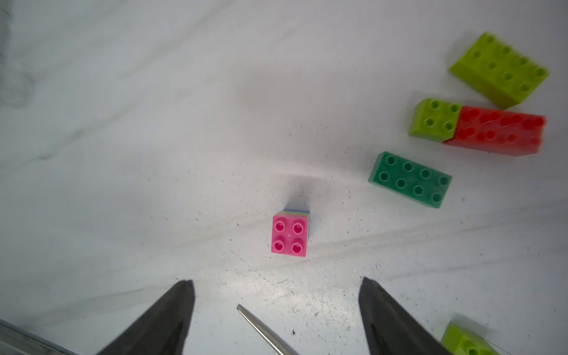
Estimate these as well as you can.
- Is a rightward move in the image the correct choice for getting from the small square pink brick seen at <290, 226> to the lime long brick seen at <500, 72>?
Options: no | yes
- yes
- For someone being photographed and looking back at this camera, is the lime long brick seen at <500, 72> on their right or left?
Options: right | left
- left
